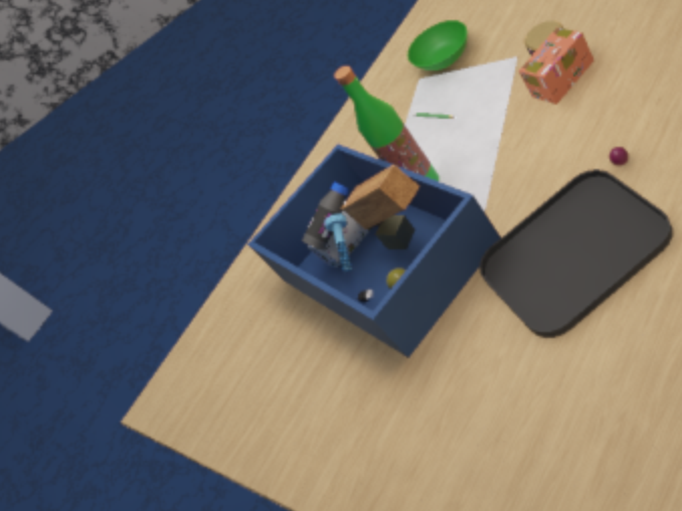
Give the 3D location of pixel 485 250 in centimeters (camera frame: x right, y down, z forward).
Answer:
(24.4, -0.8, 139.6)

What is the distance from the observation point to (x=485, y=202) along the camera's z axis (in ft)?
4.863

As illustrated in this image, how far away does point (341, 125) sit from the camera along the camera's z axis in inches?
73.66

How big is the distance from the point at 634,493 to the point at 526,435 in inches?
7.04

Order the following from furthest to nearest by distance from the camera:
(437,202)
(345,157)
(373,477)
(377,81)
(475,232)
(377,81)
(345,157)
(437,202)
(475,232)
(373,477)

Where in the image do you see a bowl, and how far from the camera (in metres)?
[437,45], 1.847 metres

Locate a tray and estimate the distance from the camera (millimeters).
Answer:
[574, 252], 1305 millimeters

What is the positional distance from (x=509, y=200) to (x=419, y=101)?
415 mm

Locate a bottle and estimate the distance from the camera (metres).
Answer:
[326,210], 1.493 metres

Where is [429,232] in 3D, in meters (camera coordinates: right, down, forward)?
(0.160, -0.042, 1.510)

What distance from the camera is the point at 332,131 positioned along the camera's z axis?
187.3 centimetres

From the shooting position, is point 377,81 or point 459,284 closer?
point 459,284

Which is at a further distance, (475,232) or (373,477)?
(475,232)

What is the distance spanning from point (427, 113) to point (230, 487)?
4.034ft

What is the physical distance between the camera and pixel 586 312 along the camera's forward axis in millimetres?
1221

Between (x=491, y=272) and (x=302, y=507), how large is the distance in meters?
0.470

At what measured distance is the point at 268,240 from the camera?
1.586m

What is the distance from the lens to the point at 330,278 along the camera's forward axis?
1.577 m

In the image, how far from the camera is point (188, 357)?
1.664 metres

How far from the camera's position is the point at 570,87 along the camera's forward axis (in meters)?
1.541
